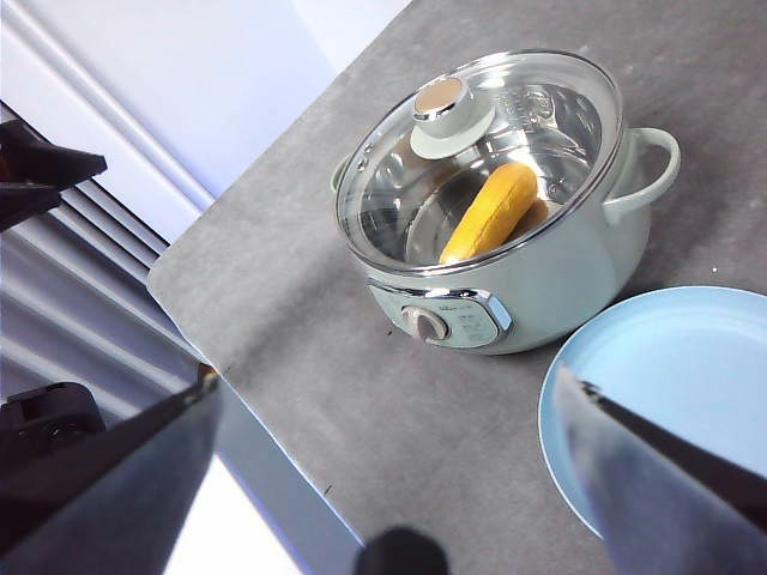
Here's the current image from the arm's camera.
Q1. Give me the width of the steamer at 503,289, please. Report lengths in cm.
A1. Maybe 24.4 cm.

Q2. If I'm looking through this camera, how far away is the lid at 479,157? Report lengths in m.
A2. The lid at 479,157 sits about 0.523 m away.

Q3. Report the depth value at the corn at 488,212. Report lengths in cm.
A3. Close to 45.5 cm.

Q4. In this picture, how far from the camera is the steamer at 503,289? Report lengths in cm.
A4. Roughly 38.2 cm from the viewpoint.

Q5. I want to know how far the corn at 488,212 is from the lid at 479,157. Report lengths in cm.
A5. I get 9.2 cm.

